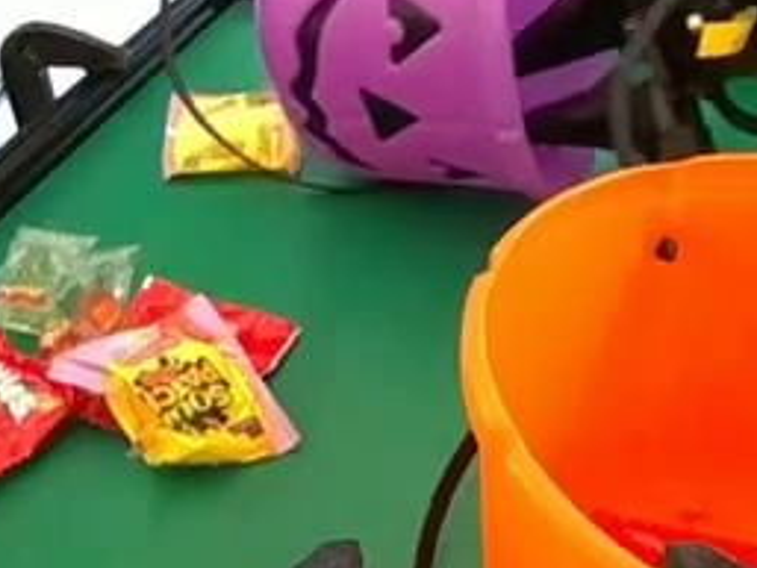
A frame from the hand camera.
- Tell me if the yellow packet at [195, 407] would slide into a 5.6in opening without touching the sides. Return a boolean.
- true
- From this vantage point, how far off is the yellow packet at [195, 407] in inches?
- From the lens, the yellow packet at [195, 407] is about 14.3in away.
